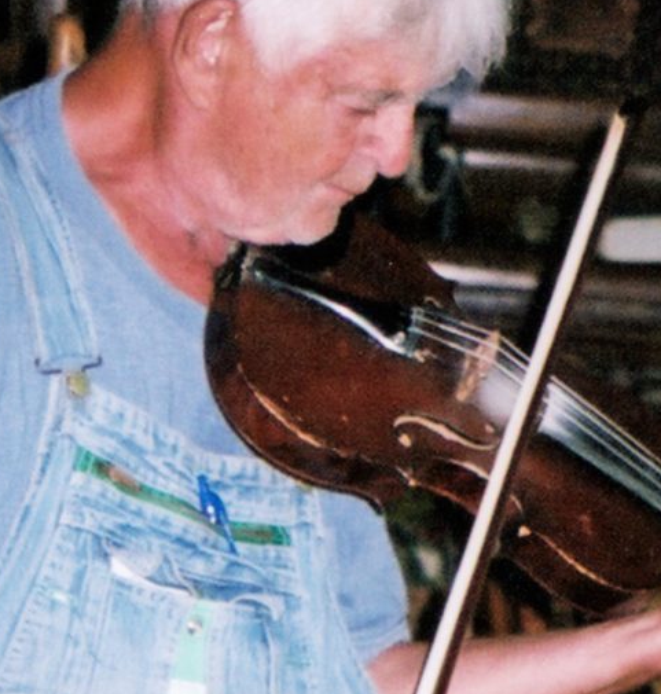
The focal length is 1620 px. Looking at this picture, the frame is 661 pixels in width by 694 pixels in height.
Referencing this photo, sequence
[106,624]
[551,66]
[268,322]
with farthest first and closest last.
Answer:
1. [551,66]
2. [268,322]
3. [106,624]

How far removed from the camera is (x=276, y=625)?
1144 millimetres

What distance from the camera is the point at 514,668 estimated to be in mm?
1296

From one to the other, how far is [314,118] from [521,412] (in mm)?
258

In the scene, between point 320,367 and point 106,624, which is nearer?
point 106,624

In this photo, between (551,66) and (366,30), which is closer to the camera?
(366,30)

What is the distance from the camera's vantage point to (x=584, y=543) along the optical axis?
1.38 m

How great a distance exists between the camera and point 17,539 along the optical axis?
1.03 m

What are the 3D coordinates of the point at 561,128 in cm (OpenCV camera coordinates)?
(46, -43, 322)

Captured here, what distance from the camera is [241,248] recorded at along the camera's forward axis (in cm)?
126

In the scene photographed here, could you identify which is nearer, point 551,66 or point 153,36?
point 153,36

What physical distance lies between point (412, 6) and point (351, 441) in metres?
0.34

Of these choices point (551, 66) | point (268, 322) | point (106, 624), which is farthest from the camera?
point (551, 66)

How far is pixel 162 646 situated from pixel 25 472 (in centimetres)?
15

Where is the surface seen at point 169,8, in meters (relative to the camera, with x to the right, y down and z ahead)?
(-0.12, -0.25, 1.18)

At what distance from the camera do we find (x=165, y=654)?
1.07 metres

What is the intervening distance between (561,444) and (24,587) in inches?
20.4

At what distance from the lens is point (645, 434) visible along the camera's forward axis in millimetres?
1451

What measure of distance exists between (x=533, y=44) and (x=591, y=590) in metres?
2.00

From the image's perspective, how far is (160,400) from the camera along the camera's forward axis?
44.8 inches

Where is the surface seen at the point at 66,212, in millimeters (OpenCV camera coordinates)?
(-185, -94, 1133)

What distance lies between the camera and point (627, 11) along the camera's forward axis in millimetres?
3211

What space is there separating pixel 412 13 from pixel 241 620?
0.44 m
